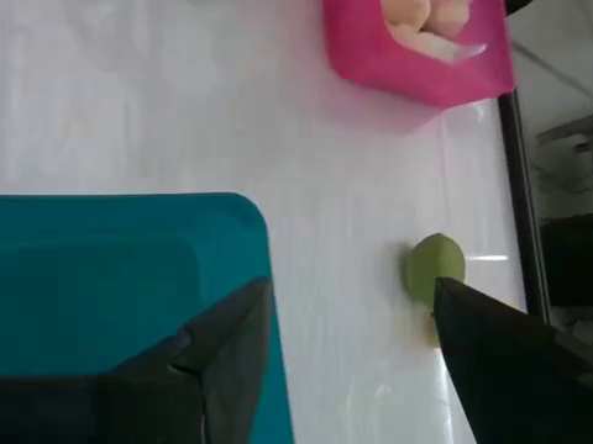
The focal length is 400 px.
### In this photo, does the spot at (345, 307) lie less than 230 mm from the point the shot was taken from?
No

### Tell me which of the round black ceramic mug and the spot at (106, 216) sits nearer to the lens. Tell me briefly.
I can't see the round black ceramic mug here.

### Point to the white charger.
There isn't a white charger in this view.

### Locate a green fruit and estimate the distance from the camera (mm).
(435, 268), 312 mm

